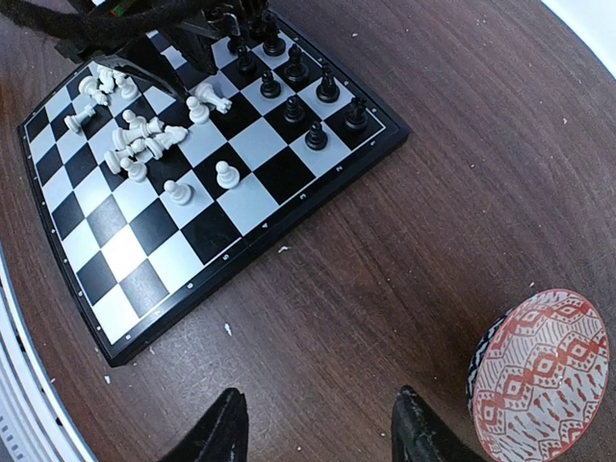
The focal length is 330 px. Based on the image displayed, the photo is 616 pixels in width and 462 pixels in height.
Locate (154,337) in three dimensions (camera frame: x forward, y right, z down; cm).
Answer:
(20.6, -11.3, 7.8)

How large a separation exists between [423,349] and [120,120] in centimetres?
29.9

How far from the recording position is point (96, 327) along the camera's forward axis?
0.200 m

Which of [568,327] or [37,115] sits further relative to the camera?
[37,115]

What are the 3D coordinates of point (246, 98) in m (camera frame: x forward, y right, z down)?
(0.233, -0.050, -0.099)

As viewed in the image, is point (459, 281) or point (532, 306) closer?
point (532, 306)

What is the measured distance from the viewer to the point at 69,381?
0.675 ft

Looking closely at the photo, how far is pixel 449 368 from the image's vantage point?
20.6 cm

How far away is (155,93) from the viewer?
0.238 metres

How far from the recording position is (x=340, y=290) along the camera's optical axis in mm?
220

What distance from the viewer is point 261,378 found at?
20.8 cm

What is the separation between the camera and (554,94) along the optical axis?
0.253 meters

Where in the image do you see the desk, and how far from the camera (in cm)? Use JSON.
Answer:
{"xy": [404, 250], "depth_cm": 22.5}

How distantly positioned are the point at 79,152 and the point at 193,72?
12.2cm

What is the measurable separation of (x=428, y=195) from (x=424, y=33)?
0.561 feet

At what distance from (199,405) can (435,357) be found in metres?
0.173

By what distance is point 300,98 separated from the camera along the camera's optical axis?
0.233m

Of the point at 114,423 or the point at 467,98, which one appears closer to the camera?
the point at 114,423
